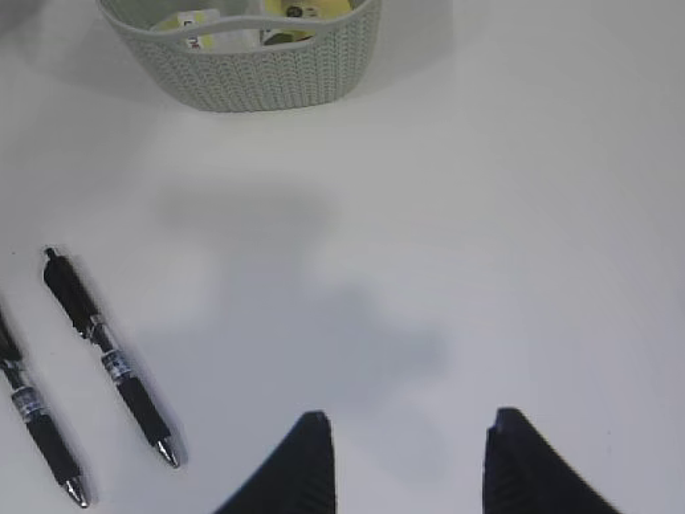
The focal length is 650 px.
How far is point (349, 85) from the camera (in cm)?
40.6
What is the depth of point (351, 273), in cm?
38.6
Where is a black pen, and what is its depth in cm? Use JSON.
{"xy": [61, 278], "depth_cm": 36.7}
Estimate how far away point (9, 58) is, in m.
0.419
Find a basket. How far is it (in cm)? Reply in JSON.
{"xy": [312, 72], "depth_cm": 37.0}
